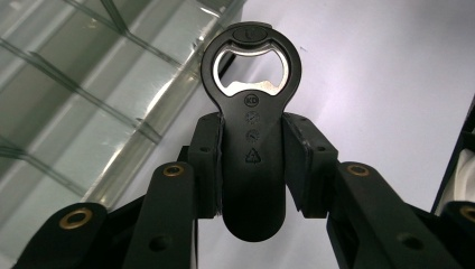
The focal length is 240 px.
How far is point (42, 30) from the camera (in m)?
0.160
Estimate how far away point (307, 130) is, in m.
0.088
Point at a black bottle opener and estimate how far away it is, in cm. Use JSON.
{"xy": [251, 103], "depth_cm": 9.2}
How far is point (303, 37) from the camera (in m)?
0.173
